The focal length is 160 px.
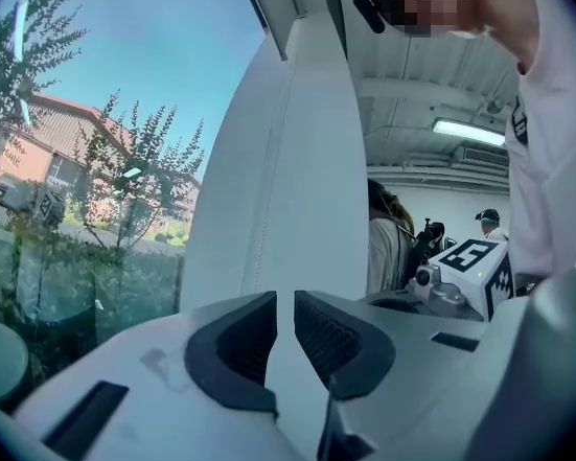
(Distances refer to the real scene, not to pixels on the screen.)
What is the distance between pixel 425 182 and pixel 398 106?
152.5 centimetres

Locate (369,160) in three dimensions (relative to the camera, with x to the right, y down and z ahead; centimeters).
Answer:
(144.9, -120.5, 244.2)

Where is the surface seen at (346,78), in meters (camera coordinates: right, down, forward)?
(0.155, -0.379, 0.283)

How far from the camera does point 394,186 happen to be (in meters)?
2.407

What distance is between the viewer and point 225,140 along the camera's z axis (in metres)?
0.350

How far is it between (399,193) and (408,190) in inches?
6.92

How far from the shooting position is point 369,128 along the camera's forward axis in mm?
1733

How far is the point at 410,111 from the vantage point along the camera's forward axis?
1.294 metres

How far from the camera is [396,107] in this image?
51.34 inches

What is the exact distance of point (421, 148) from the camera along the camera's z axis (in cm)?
183.0

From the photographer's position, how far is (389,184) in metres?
2.417

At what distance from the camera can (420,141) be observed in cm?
169.8

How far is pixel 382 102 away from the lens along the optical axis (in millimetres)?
1313

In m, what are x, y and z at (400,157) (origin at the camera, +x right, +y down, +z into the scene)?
(1.908, -1.180, 2.158)
